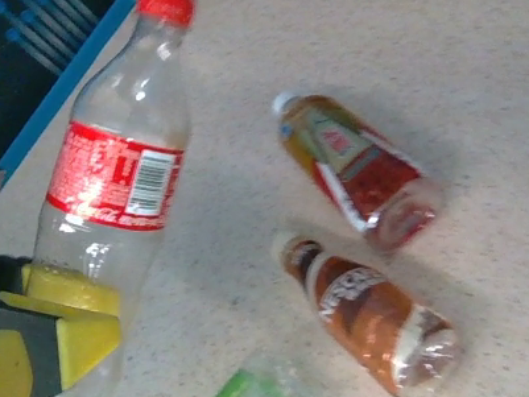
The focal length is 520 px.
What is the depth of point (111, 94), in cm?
26.2
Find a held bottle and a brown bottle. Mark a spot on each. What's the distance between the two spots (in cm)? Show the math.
Held bottle: at (116, 185), depth ~ 25.9 cm
Brown bottle: at (372, 318), depth ~ 32.3 cm
Offset across the image ~ 16.5 cm
Depth offset = 32.3 - 25.9 = 6.4 cm
Distance = sqrt(offset across the image**2 + depth offset**2) = sqrt(16.5**2 + 6.4**2) = 17.7 cm
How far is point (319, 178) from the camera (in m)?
0.404
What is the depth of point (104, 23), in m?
0.865
